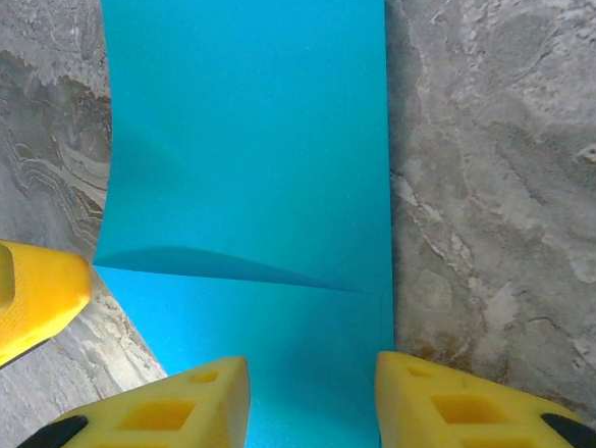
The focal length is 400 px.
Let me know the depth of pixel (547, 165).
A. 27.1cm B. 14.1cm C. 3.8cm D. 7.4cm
D.
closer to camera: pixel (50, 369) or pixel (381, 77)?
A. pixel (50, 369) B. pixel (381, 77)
B.
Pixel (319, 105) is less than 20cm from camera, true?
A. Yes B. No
A.
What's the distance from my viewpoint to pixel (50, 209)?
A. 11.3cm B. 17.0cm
B.
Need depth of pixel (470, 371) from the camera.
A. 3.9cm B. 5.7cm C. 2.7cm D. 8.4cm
D.
